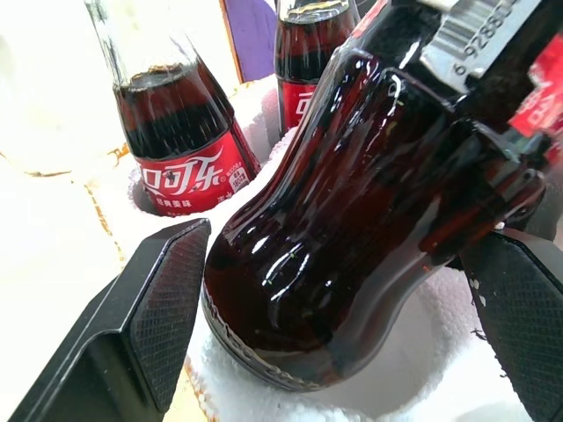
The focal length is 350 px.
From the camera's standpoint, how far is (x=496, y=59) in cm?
6.1

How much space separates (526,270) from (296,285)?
48 millimetres

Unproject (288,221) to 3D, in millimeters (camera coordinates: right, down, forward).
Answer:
(3, 3, 86)

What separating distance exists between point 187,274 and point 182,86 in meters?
0.084

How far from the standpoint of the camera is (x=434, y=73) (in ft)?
0.205

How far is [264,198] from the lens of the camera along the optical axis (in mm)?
98

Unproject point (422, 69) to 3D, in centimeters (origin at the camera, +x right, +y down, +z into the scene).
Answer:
(2.7, -2.6, 6.3)

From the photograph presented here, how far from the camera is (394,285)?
3.23 inches

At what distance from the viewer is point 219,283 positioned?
90 mm

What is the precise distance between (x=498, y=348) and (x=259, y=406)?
0.060 meters

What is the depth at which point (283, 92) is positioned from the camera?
0.183 m

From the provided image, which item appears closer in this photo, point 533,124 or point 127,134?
point 533,124

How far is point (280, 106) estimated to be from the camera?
0.189 metres

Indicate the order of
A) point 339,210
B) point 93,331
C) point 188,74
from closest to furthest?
point 93,331 < point 339,210 < point 188,74

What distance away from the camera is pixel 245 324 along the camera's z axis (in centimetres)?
8.8

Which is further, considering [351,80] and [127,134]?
[127,134]

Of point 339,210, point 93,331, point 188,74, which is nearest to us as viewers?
point 93,331

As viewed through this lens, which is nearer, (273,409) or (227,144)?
(273,409)

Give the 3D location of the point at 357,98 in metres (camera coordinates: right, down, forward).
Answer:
(0.016, -0.023, 0.071)

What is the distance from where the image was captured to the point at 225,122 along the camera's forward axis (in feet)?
0.487

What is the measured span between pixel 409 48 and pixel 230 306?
2.74 inches

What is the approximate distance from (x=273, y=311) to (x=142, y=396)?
3.2 cm
